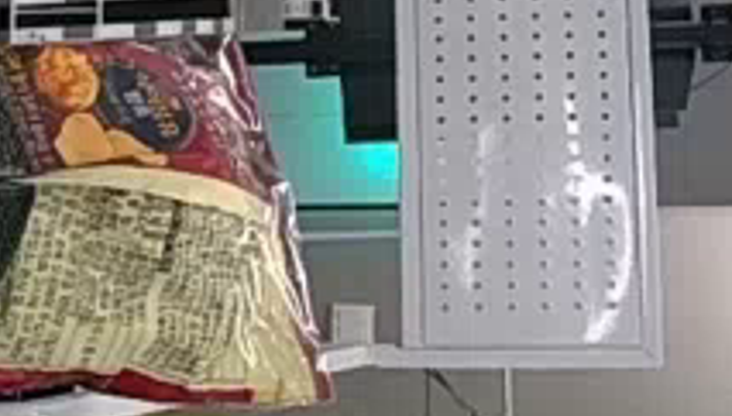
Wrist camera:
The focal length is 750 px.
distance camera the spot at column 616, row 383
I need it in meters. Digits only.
2.20

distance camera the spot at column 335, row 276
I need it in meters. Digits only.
2.22

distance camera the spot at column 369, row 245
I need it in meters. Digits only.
2.24

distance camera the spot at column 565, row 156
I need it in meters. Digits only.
0.59

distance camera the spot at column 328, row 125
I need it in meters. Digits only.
2.40

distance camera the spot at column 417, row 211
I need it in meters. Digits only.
0.58

